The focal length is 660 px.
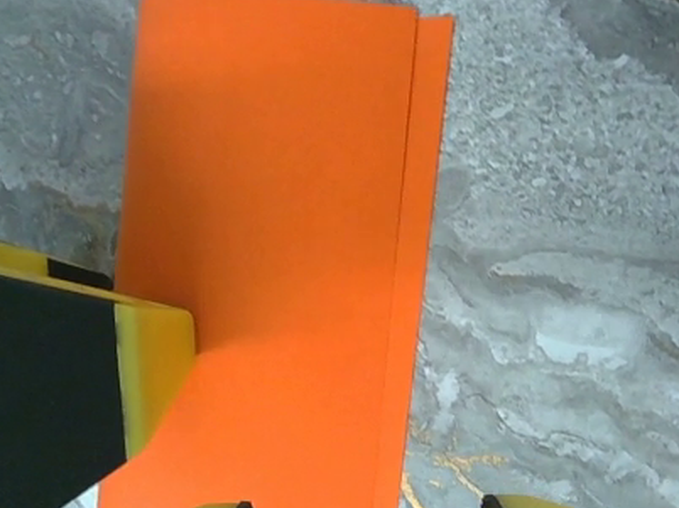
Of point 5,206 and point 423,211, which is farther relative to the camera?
point 5,206

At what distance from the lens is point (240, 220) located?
0.616ft

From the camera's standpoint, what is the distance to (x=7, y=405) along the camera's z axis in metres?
0.126

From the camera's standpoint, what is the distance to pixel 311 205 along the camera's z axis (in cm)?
18.2

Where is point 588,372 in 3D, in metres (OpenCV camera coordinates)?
(0.059, 0.028, 0.153)

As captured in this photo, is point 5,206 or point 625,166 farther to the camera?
point 5,206

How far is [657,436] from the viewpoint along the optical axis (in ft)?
0.478

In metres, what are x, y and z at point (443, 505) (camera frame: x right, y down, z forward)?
(0.027, 0.066, 0.168)

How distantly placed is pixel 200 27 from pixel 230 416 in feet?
0.366

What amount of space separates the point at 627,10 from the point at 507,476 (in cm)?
11.5

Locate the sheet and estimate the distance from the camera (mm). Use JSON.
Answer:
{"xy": [274, 198], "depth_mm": 185}

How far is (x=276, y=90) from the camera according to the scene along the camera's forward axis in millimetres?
185

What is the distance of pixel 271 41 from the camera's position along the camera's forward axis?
0.611ft

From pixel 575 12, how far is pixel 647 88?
26 mm

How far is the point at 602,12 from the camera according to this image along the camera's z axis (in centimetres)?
15.6

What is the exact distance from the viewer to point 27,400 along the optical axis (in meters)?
0.129

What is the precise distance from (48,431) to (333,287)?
0.259 feet

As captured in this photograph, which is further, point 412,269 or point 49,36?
point 49,36
